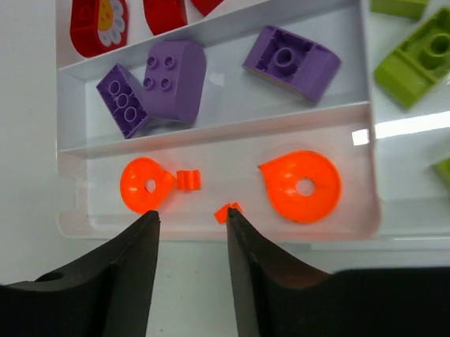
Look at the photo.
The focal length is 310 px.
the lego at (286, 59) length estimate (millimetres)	59
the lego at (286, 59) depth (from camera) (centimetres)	22
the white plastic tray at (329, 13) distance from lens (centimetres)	22
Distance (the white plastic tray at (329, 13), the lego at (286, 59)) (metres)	0.04
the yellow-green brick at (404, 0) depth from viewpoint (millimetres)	182
